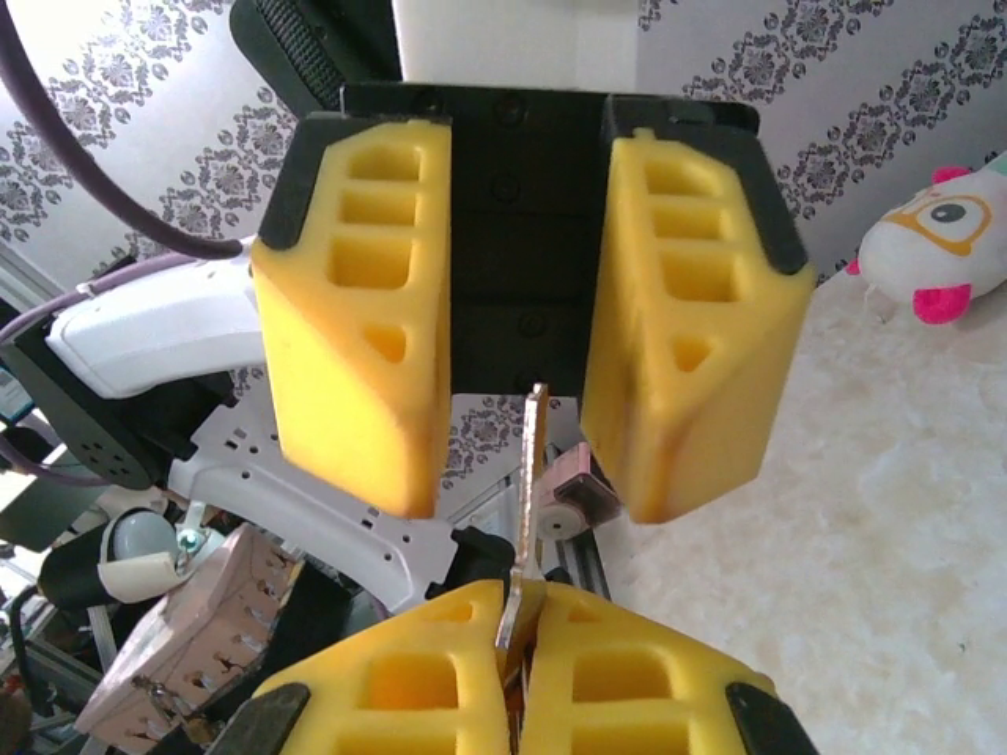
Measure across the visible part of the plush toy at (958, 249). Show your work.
True size ≈ 9.2 cm
Edge pixels: (914, 198), (992, 288)
Size in the image = √((992 − 914)² + (288 − 198)²) = 119 px
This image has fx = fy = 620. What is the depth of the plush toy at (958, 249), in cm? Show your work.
Distance from the camera = focal length × true size / size in the image = 620 × 9.2 / 119 = 47.9 cm
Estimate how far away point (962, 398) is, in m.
0.434
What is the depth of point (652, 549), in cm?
53.7
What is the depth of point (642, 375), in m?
0.074
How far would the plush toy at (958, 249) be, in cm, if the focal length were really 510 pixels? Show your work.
Distance from the camera = focal length × true size / size in the image = 510 × 9.2 / 119 = 39.4 cm
